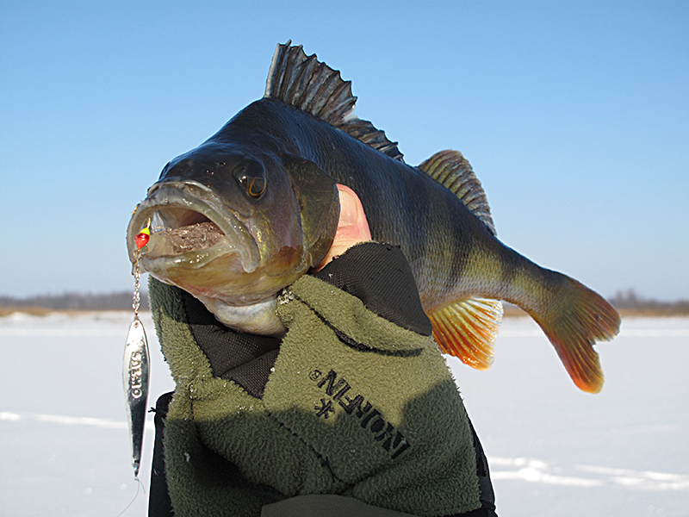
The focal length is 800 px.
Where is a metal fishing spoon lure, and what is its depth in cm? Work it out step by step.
Location: (136, 366)
Endpoints: (134, 476), (146, 227)
Apparent size = sqrt((146 - 134)^2 + (476 - 227)^2) = 249 px
Actual size: about 9.4 cm
Depth = focal length * actual size / apparent size = 800 * 9.4 / 249 = 30.2 cm
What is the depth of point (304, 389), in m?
0.310
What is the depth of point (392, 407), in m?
0.303
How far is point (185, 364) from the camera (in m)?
0.330
